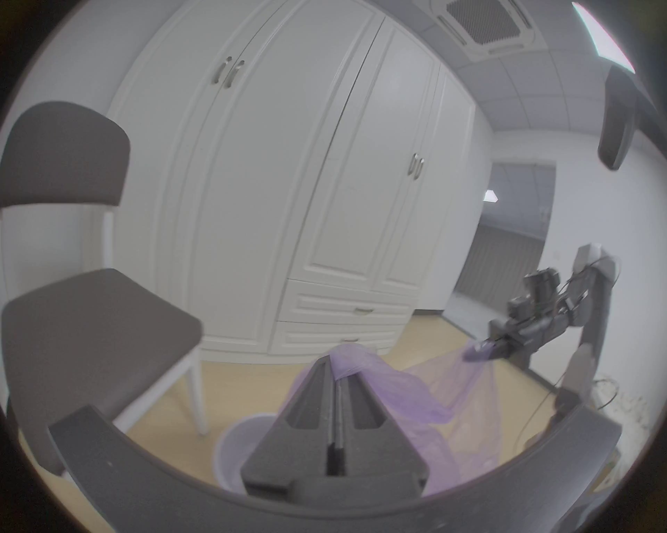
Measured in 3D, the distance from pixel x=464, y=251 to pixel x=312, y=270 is 93.5in.
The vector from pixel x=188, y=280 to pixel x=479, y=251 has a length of 298.7in.
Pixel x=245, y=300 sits 23.7in from the camera.
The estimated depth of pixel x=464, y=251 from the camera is 83.4in.
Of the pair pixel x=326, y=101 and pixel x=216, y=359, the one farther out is pixel x=216, y=359.
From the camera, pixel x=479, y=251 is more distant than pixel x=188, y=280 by 192.5in.
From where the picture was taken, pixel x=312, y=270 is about 26.4in away.
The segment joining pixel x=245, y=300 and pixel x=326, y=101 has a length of 29.5in.
